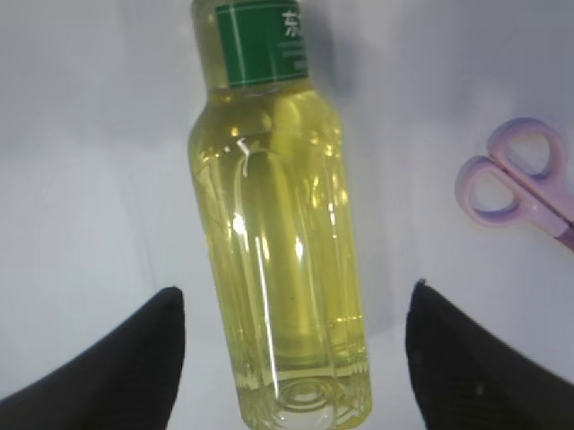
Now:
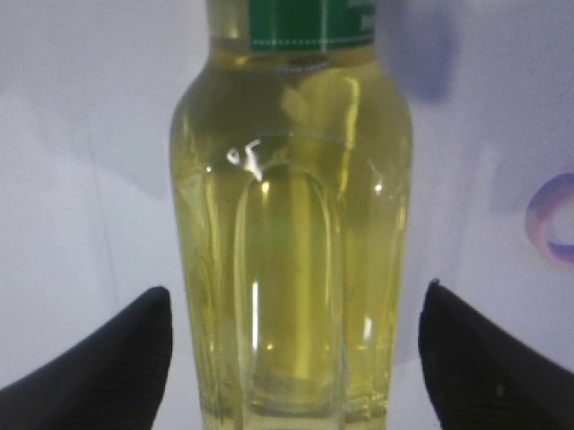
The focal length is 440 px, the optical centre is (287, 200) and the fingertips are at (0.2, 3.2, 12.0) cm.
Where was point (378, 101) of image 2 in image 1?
[315, 109]
